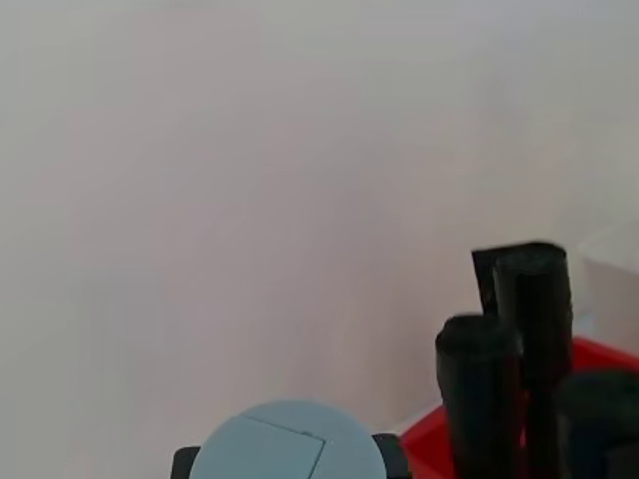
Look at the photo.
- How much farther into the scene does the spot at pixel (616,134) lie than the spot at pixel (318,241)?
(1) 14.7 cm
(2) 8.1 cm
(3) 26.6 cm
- (1) 14.7 cm
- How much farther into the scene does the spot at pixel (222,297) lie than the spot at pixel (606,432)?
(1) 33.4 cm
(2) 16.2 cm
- (2) 16.2 cm
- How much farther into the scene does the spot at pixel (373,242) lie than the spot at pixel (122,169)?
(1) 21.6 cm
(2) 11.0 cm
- (2) 11.0 cm
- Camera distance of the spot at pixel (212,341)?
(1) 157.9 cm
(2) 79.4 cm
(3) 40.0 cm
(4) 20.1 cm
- (3) 40.0 cm
